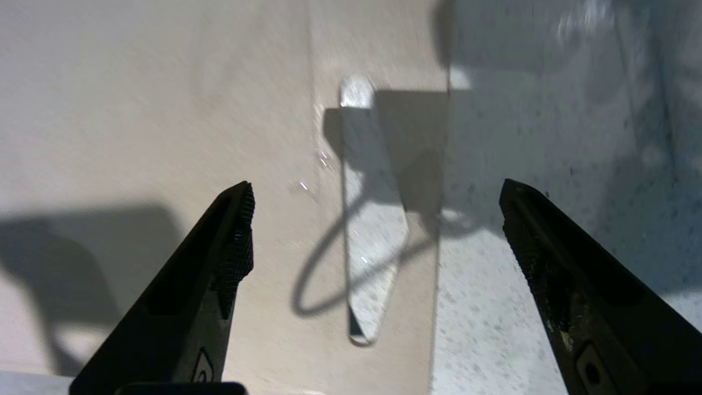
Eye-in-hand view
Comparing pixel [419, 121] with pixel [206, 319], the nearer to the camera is pixel [206, 319].
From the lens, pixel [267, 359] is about 0.245 m away.
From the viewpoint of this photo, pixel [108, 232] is 0.231 m away.
